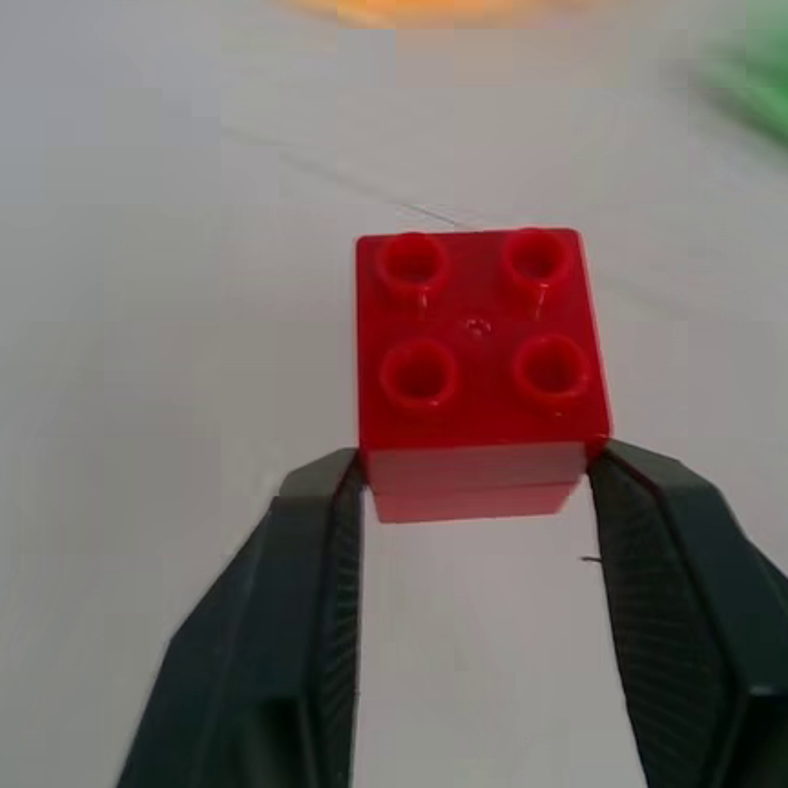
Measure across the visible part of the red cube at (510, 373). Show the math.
Actual size ≈ 3.1 cm
Endpoints: (357, 380), (603, 369)
Size in the image = √((603 − 357)² + (380 − 369)²) = 246 px
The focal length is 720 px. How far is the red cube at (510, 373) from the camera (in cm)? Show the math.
Depth = focal length × actual size ÷ size in the image = 720 × 3.1 ÷ 246 = 9.1 cm
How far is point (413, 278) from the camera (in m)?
0.095
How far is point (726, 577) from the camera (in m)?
0.064
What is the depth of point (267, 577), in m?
0.067
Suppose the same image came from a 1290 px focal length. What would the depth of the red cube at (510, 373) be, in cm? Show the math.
Depth = focal length × actual size ÷ size in the image = 1290 × 3.1 ÷ 246 = 16.3 cm
